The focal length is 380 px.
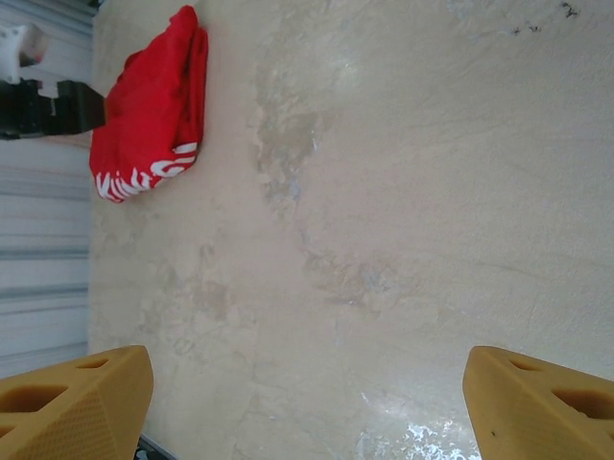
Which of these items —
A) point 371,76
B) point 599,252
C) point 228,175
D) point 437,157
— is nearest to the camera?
point 599,252

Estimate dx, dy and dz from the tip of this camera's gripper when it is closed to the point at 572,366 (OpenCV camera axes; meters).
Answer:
(0.135, 0.037, 0.097)

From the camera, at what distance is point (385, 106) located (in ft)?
0.89

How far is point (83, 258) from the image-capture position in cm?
74.2

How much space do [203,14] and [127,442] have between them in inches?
18.79

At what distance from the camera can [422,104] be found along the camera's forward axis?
251 millimetres

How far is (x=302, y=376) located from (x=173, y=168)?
0.892ft

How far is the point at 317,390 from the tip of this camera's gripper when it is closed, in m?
0.23

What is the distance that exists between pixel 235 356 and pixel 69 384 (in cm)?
32.6

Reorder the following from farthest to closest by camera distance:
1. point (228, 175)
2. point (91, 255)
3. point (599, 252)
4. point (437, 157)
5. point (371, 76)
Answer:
point (91, 255) > point (228, 175) > point (371, 76) > point (437, 157) > point (599, 252)

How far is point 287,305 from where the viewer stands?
33.2 centimetres

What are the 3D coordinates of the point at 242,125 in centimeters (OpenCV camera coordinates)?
(-6.4, -10.5, 38.6)

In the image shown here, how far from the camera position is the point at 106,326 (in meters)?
0.62

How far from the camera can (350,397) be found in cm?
28.3

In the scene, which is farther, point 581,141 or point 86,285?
point 86,285

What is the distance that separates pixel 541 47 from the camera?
0.670ft

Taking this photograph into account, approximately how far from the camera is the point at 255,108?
1.221 ft

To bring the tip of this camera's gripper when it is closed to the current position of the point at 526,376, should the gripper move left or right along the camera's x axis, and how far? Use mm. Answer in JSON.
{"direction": "right", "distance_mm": 43}

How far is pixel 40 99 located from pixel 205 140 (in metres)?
0.19

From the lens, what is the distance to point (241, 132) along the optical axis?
387mm

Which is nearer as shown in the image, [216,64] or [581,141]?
[581,141]

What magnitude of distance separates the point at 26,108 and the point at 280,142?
0.31 metres

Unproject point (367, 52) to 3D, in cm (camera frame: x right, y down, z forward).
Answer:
(4.7, -13.2, 28.2)

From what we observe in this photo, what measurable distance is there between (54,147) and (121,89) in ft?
1.05

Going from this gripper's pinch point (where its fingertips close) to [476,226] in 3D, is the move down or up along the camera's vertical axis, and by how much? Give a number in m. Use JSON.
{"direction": "up", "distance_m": 0.035}

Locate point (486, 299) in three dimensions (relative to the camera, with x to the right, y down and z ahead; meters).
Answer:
(0.106, 0.042, 0.219)

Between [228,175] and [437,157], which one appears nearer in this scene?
[437,157]
